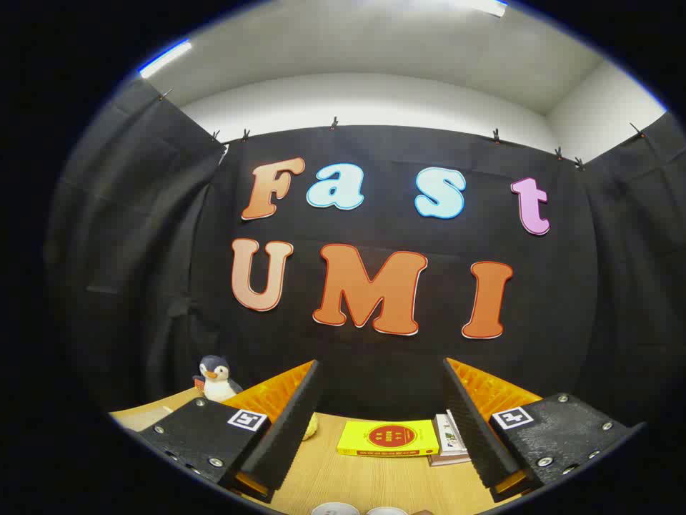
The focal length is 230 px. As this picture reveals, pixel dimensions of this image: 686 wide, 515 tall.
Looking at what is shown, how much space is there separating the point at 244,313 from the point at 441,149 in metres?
1.145

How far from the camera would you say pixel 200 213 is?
3.397 feet

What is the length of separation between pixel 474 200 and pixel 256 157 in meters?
1.065

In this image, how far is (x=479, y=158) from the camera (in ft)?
2.578

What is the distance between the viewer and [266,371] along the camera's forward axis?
2.670ft

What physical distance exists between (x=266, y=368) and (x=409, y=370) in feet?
1.846

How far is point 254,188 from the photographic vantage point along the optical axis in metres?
1.016

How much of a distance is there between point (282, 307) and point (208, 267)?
46.2cm

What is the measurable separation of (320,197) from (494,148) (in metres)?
0.811

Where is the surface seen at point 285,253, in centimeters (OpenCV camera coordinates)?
(-22.4, -1.9, 89.2)

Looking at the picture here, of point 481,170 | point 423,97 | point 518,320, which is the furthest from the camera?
point 423,97

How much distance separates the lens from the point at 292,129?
3.492 feet

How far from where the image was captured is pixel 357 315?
76.5 cm

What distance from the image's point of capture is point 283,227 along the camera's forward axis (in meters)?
0.923

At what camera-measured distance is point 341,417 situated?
0.603m

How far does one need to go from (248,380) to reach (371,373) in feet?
1.834

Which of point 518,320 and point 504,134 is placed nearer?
point 518,320

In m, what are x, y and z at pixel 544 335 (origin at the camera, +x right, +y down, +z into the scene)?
(0.705, 0.322, 0.562)

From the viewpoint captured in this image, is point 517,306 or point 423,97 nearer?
point 517,306

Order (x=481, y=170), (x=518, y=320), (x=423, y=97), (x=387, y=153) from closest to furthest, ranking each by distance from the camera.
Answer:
1. (x=518, y=320)
2. (x=481, y=170)
3. (x=387, y=153)
4. (x=423, y=97)

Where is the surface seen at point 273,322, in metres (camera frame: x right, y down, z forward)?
(-0.276, 0.279, 0.849)

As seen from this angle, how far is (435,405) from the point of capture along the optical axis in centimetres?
60.4

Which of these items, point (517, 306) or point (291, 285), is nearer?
point (517, 306)
